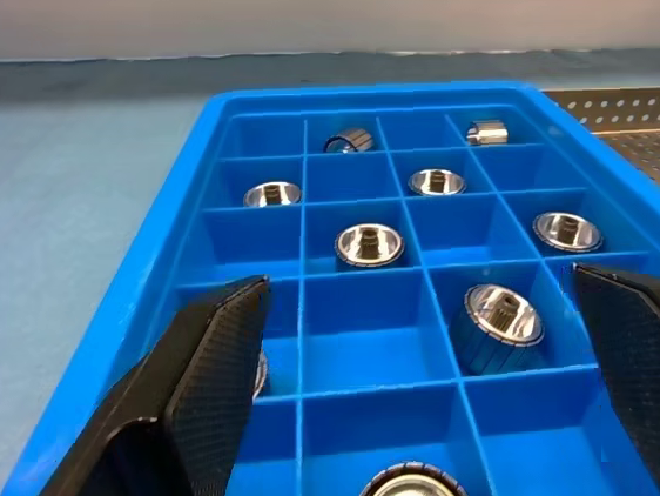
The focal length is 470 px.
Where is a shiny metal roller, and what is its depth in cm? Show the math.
Position in the image: (497, 332)
Endpoints: (455, 313), (532, 352)
Size in the image = sqrt((532 - 455)^2 + (352 - 313)^2) = 86 px
True size ≈ 3.2 cm
Depth = focal length * true size / size in the image = 470 * 3.2 / 86 = 17.5 cm
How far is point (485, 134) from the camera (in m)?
0.309
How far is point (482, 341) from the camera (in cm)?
17.6
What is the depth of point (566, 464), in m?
0.156
